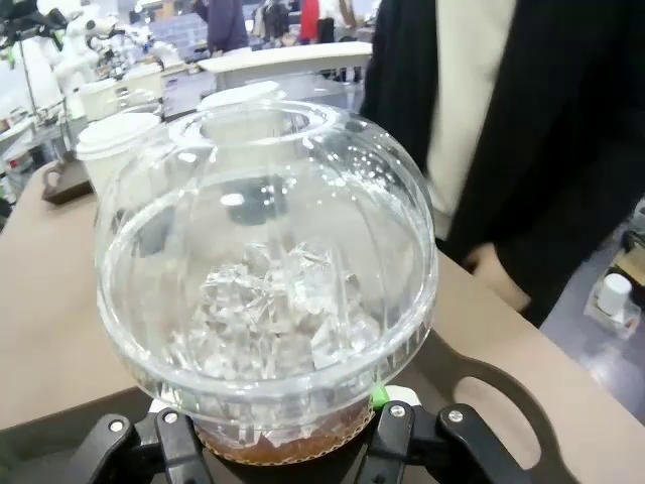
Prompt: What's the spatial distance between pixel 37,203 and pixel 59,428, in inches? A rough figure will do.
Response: My estimate is 23 in.

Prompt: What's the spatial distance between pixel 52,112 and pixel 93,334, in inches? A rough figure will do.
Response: My estimate is 104 in.

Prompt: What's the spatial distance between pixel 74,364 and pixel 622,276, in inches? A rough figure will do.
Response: My estimate is 75 in.

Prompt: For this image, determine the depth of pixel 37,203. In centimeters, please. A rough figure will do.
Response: Somewhere near 57 cm.

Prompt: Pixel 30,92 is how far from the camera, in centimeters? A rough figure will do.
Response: About 178 cm.

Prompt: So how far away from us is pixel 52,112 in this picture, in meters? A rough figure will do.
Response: Roughly 1.99 m from the viewpoint.

